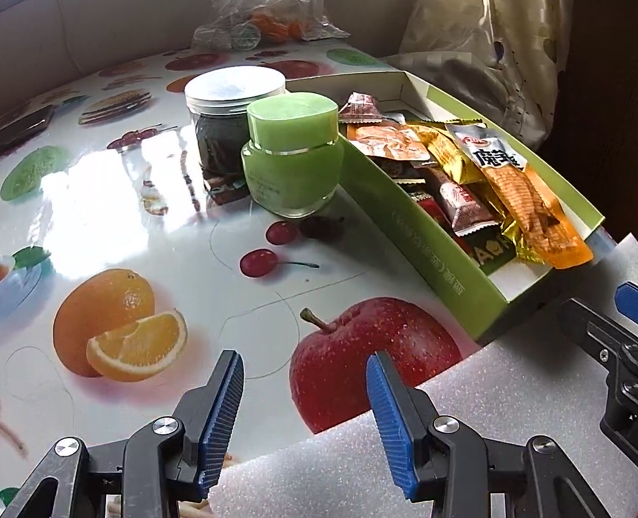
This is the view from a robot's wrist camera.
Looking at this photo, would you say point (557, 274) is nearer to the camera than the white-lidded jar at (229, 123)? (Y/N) Y
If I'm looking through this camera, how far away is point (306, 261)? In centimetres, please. 18.4 centimetres
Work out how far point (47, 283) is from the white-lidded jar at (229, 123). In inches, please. 6.1 inches
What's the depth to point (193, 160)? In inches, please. 9.5 inches
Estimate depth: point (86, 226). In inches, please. 7.6 inches
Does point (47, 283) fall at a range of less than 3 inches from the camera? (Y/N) N
